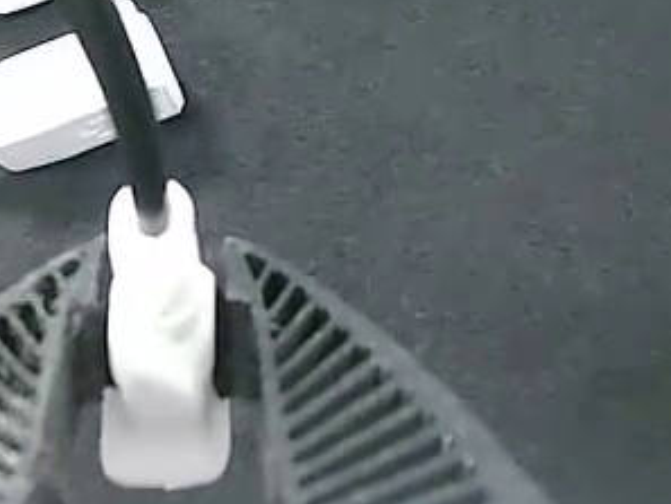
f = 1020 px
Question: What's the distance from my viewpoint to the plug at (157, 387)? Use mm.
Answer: 122 mm

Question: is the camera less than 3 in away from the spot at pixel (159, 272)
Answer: No

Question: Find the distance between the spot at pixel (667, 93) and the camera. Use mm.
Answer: 249 mm

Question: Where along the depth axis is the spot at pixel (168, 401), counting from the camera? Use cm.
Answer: 12.4 cm

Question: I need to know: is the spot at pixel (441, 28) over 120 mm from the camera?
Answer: Yes

